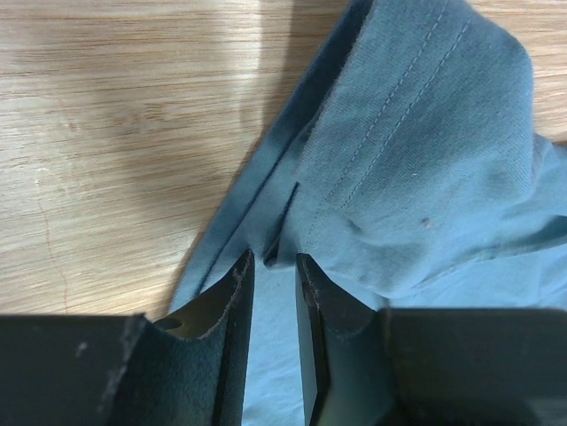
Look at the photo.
### Check the photo: how much farther is the surface at column 55, row 248 than the surface at column 337, row 298 (centimetres)?
2.2 centimetres

### Check the photo: how much farther is the surface at column 428, row 212 than the surface at column 213, row 310?
A. 6.0 centimetres
B. 3.4 centimetres
B

### Could you tell me how far apart the surface at column 55, row 248 and the surface at column 428, row 212 really are?
A. 22.7 centimetres
B. 12.5 centimetres
B

